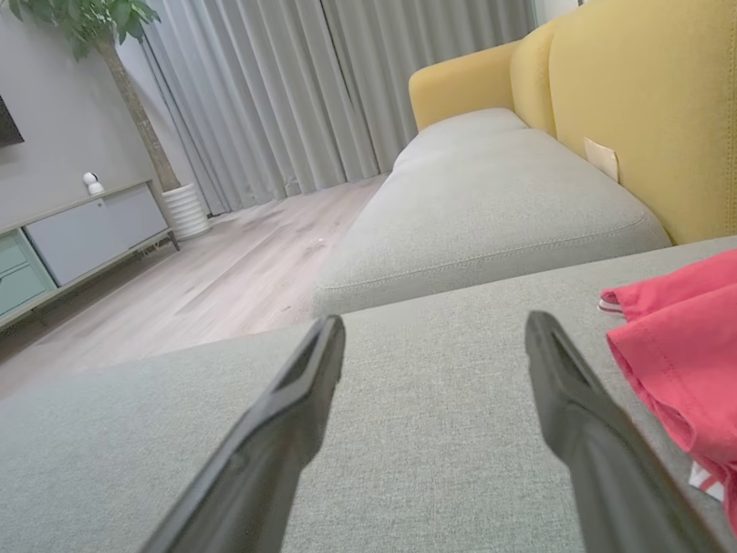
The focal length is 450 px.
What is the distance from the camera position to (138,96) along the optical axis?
11.122 feet

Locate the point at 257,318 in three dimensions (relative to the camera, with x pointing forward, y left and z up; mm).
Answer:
(1648, 385, -148)

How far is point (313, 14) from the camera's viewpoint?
11.629 feet

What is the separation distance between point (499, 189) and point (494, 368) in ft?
1.910

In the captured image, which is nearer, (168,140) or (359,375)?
(359,375)

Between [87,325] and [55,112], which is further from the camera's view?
[55,112]

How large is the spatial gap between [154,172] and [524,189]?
3.440 meters

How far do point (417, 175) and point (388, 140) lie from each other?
276.3 centimetres

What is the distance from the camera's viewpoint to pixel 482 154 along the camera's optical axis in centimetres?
119.9

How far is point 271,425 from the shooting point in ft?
0.264

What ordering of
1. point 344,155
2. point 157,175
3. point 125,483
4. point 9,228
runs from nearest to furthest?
point 125,483, point 9,228, point 157,175, point 344,155

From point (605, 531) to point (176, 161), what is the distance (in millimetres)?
4385

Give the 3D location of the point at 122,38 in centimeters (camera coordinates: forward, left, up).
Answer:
(316.3, 159.3, 155.2)

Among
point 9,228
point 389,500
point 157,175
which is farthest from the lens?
point 157,175

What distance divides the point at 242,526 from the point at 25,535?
349 mm

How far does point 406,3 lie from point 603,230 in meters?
3.411

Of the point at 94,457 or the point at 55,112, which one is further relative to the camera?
the point at 55,112

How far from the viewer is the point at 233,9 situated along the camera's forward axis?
143.84 inches

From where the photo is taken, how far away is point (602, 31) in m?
0.828

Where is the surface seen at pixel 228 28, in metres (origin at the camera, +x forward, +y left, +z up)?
(3.712, 1.080, 1.934)

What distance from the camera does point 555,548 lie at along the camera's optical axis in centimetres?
18.1

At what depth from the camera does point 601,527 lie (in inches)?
2.39

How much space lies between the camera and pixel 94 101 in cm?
329.1
